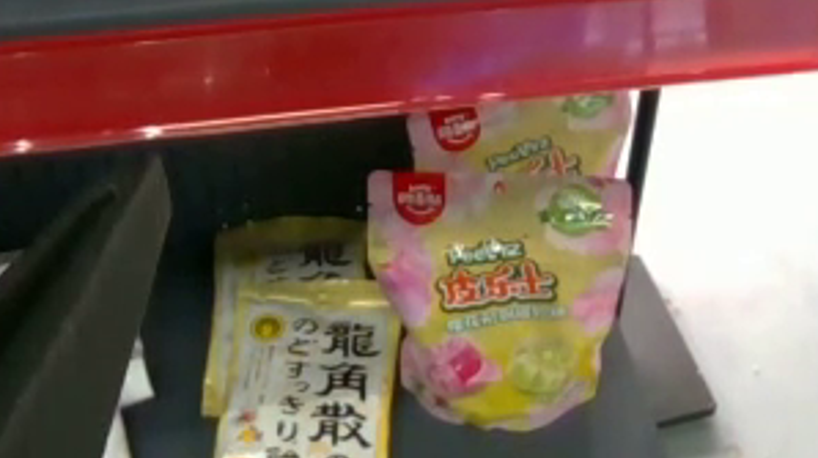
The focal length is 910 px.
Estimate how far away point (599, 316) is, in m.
0.655
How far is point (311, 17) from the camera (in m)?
0.335
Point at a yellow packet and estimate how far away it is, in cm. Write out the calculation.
Position in the image: (306, 423)
Opposite edges: (235, 388), (391, 401)
Span in the image = sqrt((391 - 235)^2 + (401 - 388)^2) = 157 px
Real span: about 12.1 cm
Distance from the camera = focal length * real span / span in the image = 910 * 12.1 / 157 = 70.1 cm
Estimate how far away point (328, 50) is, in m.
0.339
